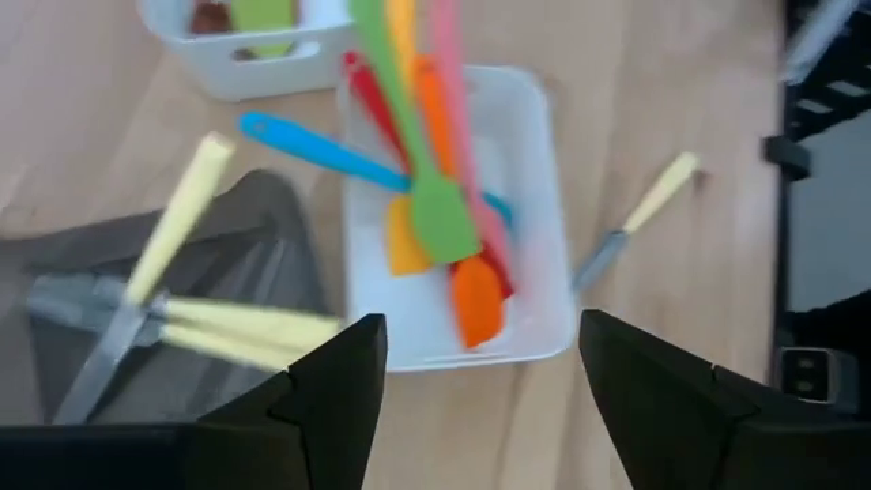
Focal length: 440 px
Prompt: How much further along its pointing direction must the tool tip go to reach the level of the red utensil at <370, 100>?
Response: In the pointing direction, the distance still to close between the jaws and the red utensil at <370, 100> is 19.8 cm.

Prompt: distance gripper fingertips→the green spatula at <438, 217>?
Response: Straight-line range from the fingertips to the green spatula at <438, 217>: 19.7 cm.

Prompt: how much to move the arm left or right and up or down so it lines up with the red utensil at <370, 100>
Response: To center the red utensil at <370, 100> on the tool axis, the gripper moves 5.4 cm to the left and 4.9 cm up.

Prompt: How much farther forward along the gripper's pointing direction is the grey-brown rectangular tray at <259, 245> than the fingertips?
Response: The gripper's remaining advance to be level with the grey-brown rectangular tray at <259, 245> is 20.6 cm.

Prompt: If we only count the gripper's forward direction, how far is the orange spatula at <468, 294> from the fingertips?
Response: The forward offset of the orange spatula at <468, 294> from the gripper's fingertips along the tool axis is 19.6 cm.

Prompt: What is the two-direction offset between the gripper axis and the blue utensil at <320, 147>?
Response: The in-plane displacement between the gripper axis and the blue utensil at <320, 147> amounts to 8.2 cm to the left and 2.2 cm up.

Prompt: Going 40 cm along the direction the fingers point: short of the blue utensil at <320, 147> still?
Response: No

